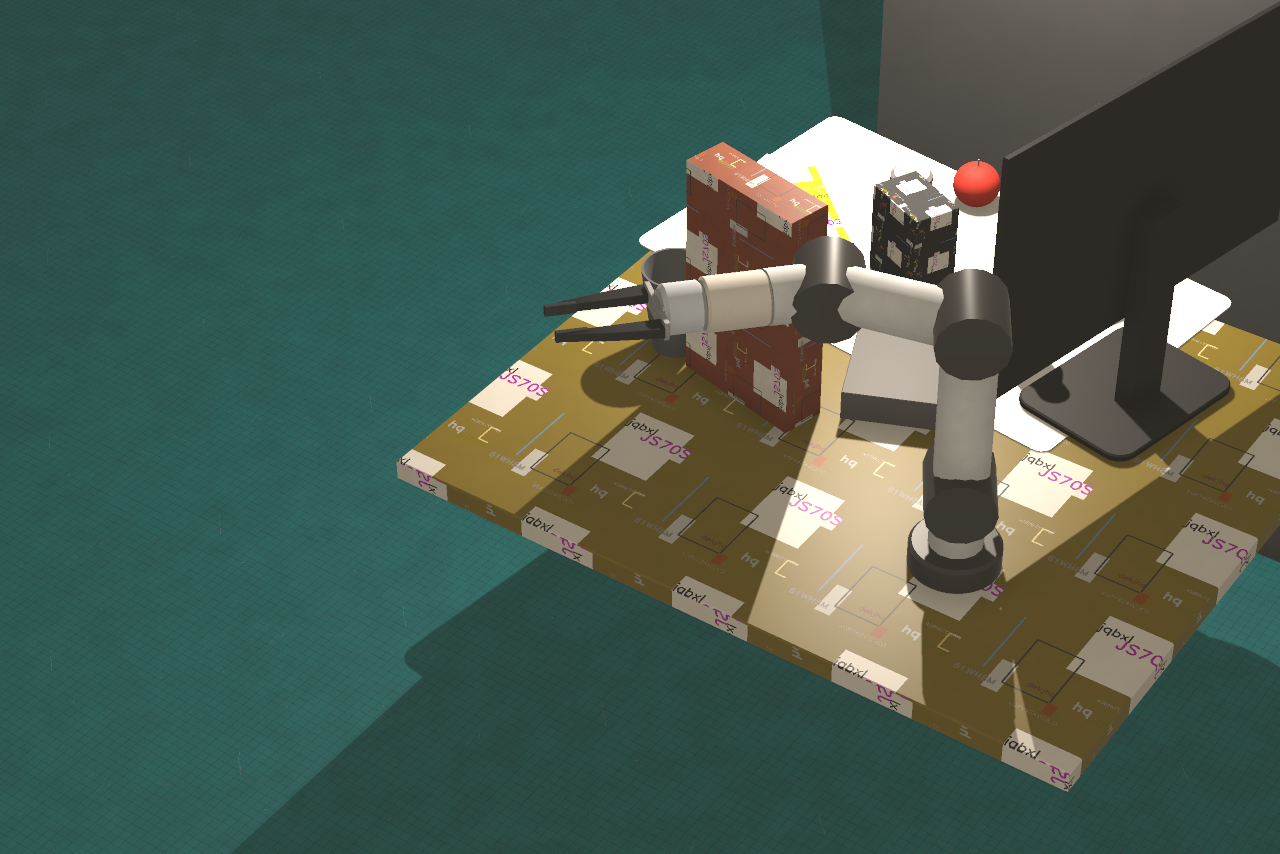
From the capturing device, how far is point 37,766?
369.0 centimetres

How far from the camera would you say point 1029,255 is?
2983mm

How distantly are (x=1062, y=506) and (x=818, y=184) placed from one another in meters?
0.650

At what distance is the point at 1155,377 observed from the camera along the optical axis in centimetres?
325.9

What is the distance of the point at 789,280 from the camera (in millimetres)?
2918

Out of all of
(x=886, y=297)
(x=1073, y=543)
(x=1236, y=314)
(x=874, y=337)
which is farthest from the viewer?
(x=1236, y=314)

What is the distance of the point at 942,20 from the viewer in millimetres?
3822

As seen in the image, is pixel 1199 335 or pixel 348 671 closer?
pixel 1199 335

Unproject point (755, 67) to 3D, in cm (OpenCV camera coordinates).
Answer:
(21.3, -66.2, 505.7)

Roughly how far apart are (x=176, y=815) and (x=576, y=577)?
27.35 inches

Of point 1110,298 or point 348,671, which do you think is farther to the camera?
point 348,671

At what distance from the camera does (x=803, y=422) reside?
3258mm

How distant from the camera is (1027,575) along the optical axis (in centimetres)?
304.6

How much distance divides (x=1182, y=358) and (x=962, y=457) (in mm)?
526

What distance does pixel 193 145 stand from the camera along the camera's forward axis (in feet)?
15.980

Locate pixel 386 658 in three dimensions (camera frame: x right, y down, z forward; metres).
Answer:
(-0.355, 0.324, 3.846)

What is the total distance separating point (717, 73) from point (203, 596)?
1.607 meters
